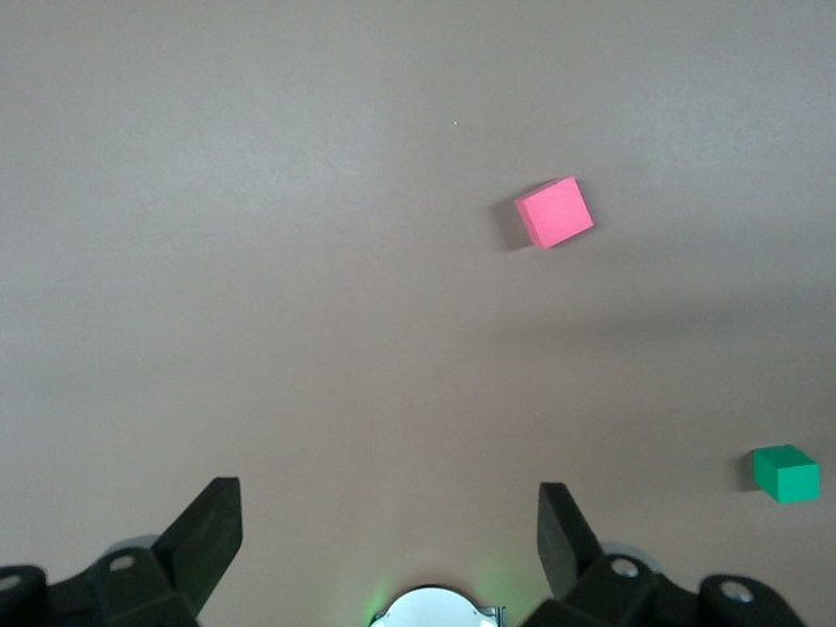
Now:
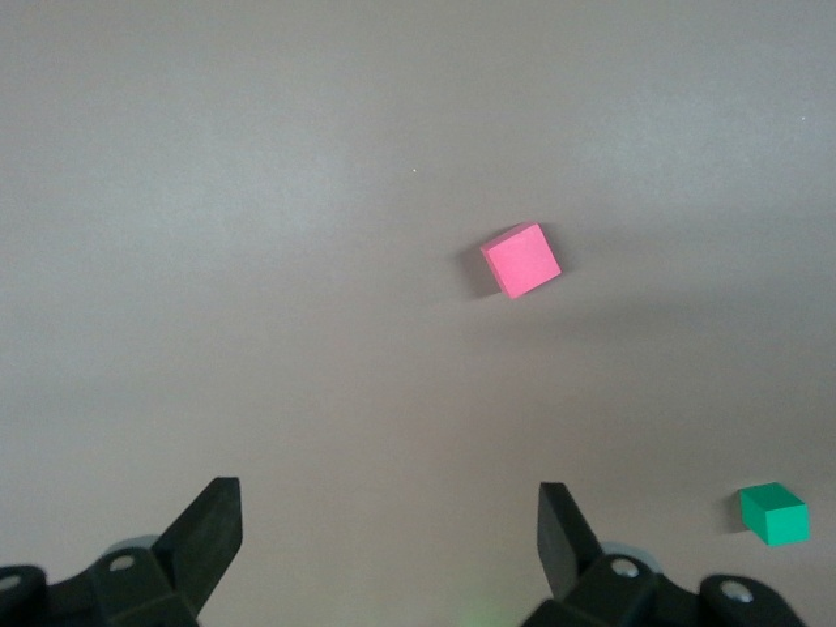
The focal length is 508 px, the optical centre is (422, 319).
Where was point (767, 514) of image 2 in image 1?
[779, 471]
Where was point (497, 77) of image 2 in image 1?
[540, 33]
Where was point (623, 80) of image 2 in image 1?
[664, 39]
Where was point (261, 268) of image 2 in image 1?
[304, 213]
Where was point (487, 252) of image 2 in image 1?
[523, 204]
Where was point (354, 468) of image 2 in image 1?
[383, 410]
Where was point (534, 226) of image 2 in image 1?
[570, 179]
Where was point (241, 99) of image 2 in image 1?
[291, 47]
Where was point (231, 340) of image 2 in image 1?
[272, 281]
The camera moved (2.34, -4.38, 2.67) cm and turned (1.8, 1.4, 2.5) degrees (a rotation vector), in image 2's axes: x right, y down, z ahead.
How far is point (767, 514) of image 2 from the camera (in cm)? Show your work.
Same point in image 1: (779, 471)
Lens distortion: small
With the camera's turn undone = (779, 471) rotated by (-1.8, -1.4, -2.5) degrees = (771, 470)
Shift in y = 470 - 514 = -44 px
Pixels from centre = 470 - 319 = 151 px
Depth = (focal length * move down - pixels from centre * move ahead) / shift = (508 * (-4.38) - 151 * 2.67) / (-44) = (-2225.04 - 403.17) / (-44) = -2628.21 / (-44) = 59.7 cm
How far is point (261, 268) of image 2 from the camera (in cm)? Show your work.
Same point in image 1: (304, 213)
Lens distortion: small
With the camera's turn undone = (304, 213) rotated by (-1.8, -1.4, -2.5) degrees = (287, 234)
Shift in y = 234 - 268 = -34 px
Pixels from centre = 234 - 319 = -85 px
Depth = (focal length * move down - pixels from centre * move ahead) / shift = (508 * (-4.38) - (-85) * 2.67) / (-34) = (-2225.04 - (-226.95)) / (-34) = -1998.09 / (-34) = 58.8 cm
